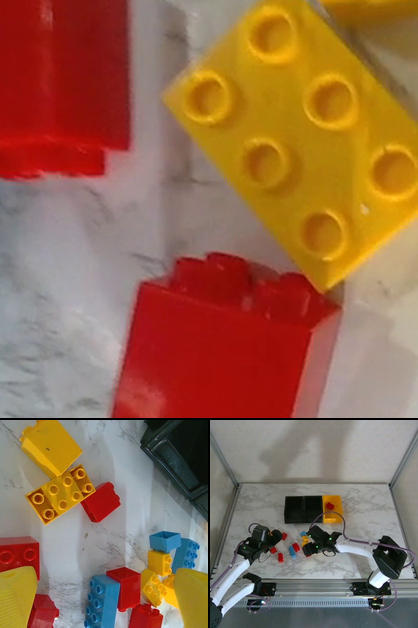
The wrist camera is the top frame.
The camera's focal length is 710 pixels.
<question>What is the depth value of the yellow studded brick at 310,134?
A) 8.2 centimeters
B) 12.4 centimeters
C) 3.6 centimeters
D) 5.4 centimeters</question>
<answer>B) 12.4 centimeters</answer>
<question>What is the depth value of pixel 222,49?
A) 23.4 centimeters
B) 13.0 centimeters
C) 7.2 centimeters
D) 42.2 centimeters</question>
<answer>B) 13.0 centimeters</answer>
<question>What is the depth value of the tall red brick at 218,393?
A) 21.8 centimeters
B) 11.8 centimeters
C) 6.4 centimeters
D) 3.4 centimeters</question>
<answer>B) 11.8 centimeters</answer>
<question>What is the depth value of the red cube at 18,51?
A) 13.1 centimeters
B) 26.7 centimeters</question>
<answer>A) 13.1 centimeters</answer>
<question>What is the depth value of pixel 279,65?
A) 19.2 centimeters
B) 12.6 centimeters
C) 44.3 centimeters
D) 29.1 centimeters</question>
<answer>B) 12.6 centimeters</answer>
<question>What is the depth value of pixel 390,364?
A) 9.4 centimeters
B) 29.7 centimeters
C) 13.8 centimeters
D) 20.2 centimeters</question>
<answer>C) 13.8 centimeters</answer>
